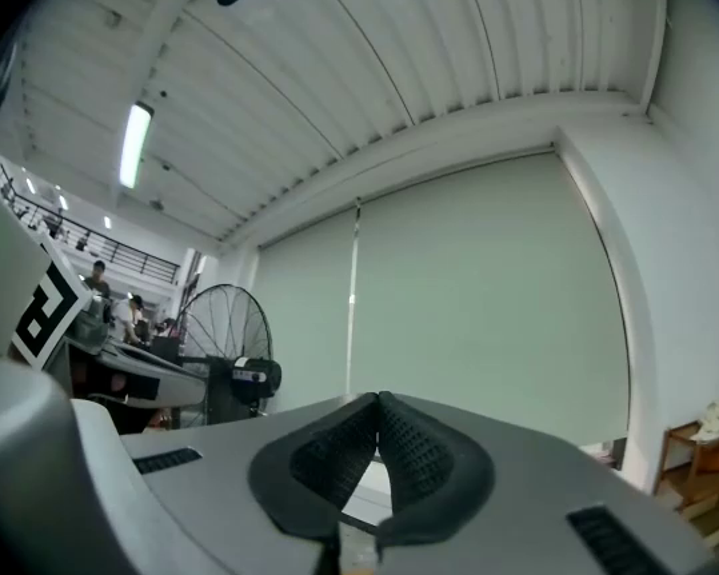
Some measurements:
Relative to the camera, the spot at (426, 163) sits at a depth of 5 ft.
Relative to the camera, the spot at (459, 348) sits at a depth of 4 ft.
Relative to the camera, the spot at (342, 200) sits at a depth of 7 ft.
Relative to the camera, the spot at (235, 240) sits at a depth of 10 ft.
